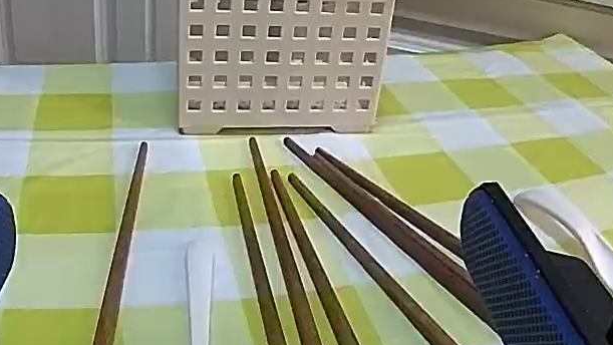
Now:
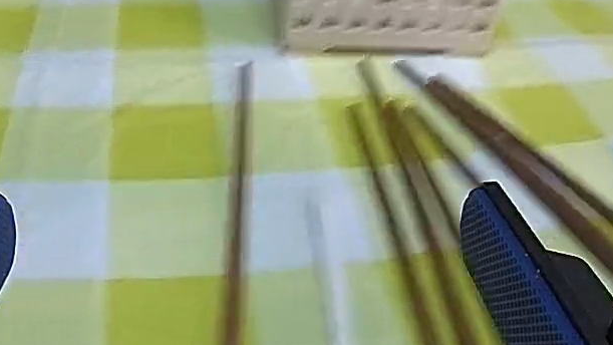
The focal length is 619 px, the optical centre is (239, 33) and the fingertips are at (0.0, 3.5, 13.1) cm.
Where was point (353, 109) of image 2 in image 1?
[236, 179]
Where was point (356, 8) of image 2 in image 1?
[243, 92]
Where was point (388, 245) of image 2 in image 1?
[253, 287]
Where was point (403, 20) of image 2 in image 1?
[287, 101]
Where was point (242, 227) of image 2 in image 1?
[123, 270]
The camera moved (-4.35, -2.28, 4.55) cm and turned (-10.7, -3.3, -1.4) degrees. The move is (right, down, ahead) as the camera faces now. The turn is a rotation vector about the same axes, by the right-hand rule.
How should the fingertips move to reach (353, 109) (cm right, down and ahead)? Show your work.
In image 1: (236, 179)
Lens distortion: small
Without the rotation = (236, 179) rotated by (10.7, 3.3, 1.4) degrees = (269, 61)
Disparity in x = 269 - 353 = -84 px
Pixels from centre = 269 - 239 = 30 px
Depth = (focal length × move right - pixels from centre × move ahead) / disparity = (619 × (-4.35) - 30 × 4.55) / (-84) = (-2692.65 - 136.5) / (-84) = -2829.15 / (-84) = 33.7 cm
Right of the camera = (x - centre x) × depth / focal length = (353 - 239) × 33.7 / 619 = 6.2 cm
Down from the camera = (y - centre y) × depth / focal length = (109 - 33) × 33.7 / 619 = 4.1 cm
From the fingertips = (right, down, depth) - fingertips = (6.2, 4.1, 33.7) - (0.0, 3.5, 13.1) = (6.2, 0.6, 20.6) cm
Between the fingers? no
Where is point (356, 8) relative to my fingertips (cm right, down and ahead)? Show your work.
In image 1: (243, 92)
Lens distortion: small
Without the rotation = (243, 92) rotated by (10.7, 3.3, 1.4) degrees = (279, -23)
Disparity in x = 279 - 356 = -77 px
Pixels from centre = 279 - 239 = 40 px
Depth = (focal length × move right - pixels from centre × move ahead) / disparity = (619 × (-4.35) - 40 × 4.55) / (-77) = (-2692.65 - 182) / (-77) = -2874.65 / (-77) = 37.3 cm
Right of the camera = (x - centre x) × depth / focal length = (356 - 239) × 37.3 / 619 = 7.1 cm
Down from the camera = (y - centre y) × depth / focal length = (8 - 33) × 37.3 / 619 = -1.5 cm
From the fingertips = (right, down, depth) - fingertips = (7.1, -1.5, 37.3) - (0.0, 3.5, 13.1) = (7.1, -5.0, 24.2) cm
Between the fingers? no
